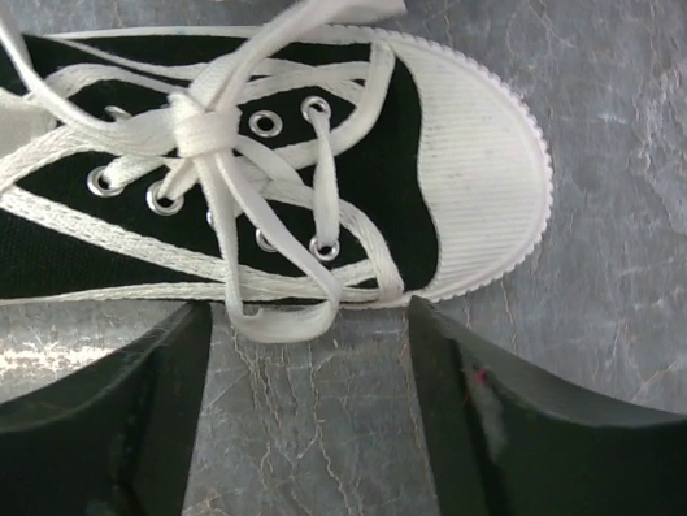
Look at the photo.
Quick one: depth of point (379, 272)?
About 145 mm.
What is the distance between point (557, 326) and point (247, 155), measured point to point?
About 145 mm.
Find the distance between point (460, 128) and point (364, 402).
About 106 mm.
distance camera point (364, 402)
About 195 mm.
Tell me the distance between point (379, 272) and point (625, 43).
About 153 mm.
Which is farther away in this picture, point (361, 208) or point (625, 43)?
Point (625, 43).
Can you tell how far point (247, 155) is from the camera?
About 132 mm.
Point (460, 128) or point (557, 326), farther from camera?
Point (557, 326).
